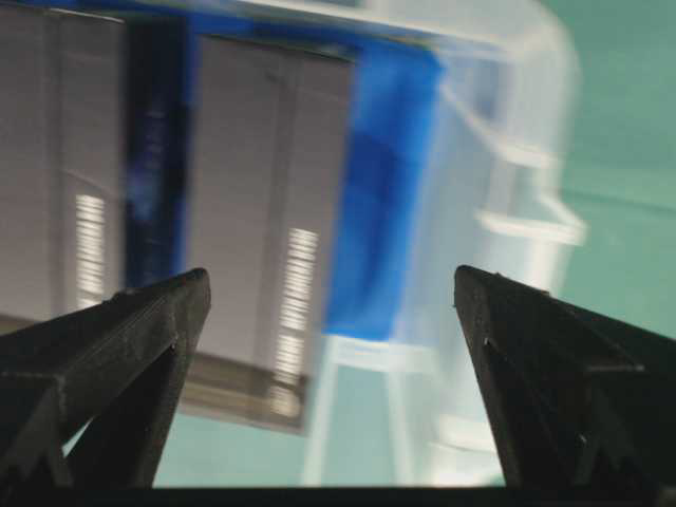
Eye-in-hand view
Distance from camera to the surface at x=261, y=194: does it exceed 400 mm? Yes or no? No
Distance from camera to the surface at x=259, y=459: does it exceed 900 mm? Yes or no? No
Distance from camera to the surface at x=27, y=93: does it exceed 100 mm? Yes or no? Yes
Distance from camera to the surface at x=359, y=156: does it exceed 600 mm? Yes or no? No
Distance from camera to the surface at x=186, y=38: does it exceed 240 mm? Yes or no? Yes
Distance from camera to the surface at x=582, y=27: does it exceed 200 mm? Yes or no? Yes
